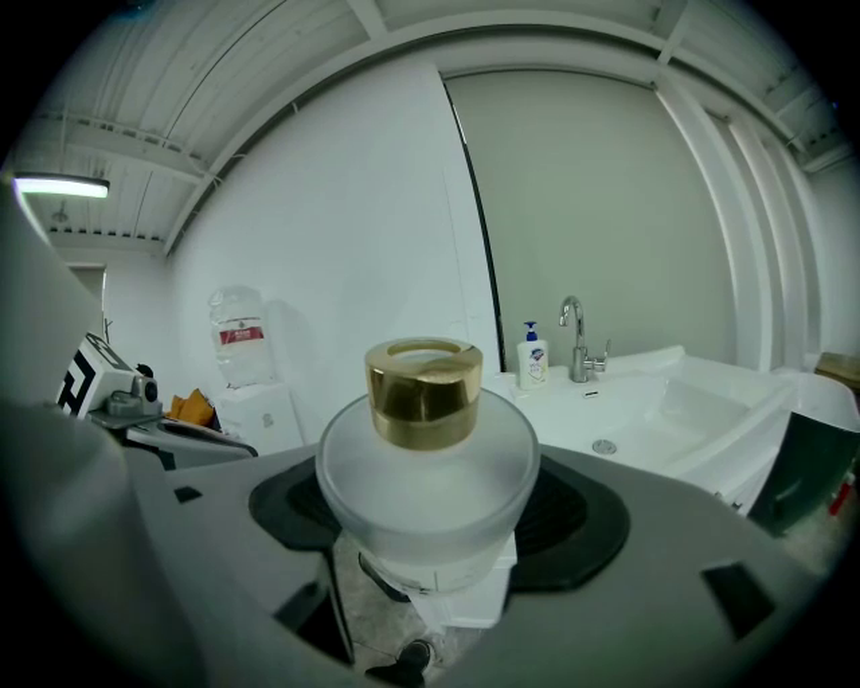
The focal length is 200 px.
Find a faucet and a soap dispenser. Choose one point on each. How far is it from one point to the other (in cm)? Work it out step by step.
Faucet: at (578, 340), depth ≈ 52.9 cm
Soap dispenser: at (531, 359), depth ≈ 54.1 cm
Gap in the image plane ≈ 16.3 cm
Depth gap = 54.1 - 52.9 = 1.2 cm
Straight-line distance = √(gap in the image plane² + depth gap²) = √(16.3² + 1.2²) = 16.3 cm
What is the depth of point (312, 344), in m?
0.834
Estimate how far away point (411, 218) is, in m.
0.667
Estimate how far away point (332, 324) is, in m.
0.793
